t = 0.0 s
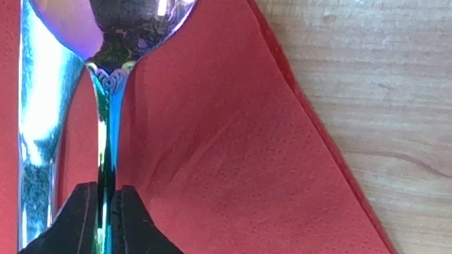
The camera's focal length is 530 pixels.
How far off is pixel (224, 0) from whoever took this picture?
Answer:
12.9 cm
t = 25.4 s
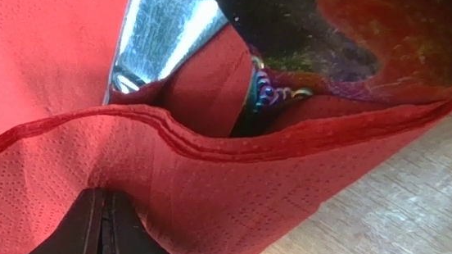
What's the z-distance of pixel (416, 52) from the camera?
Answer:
7.9 cm
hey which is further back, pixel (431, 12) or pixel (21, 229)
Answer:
Pixel (21, 229)
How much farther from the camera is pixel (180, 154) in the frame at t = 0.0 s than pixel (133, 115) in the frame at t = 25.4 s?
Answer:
2.8 cm
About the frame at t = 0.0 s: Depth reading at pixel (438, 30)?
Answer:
13.2 cm
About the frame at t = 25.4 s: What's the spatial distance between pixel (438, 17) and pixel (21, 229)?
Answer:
11.6 cm
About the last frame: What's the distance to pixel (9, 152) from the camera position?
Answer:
13.4 cm
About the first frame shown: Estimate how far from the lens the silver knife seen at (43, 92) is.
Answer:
13.9 cm
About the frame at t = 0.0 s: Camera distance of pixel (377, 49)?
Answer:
13.4 cm
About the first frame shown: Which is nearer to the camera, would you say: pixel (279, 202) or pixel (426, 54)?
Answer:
Pixel (426, 54)
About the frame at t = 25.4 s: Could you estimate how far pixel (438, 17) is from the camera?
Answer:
7.4 cm
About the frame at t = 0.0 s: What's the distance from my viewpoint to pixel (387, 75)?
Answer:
13.7 cm
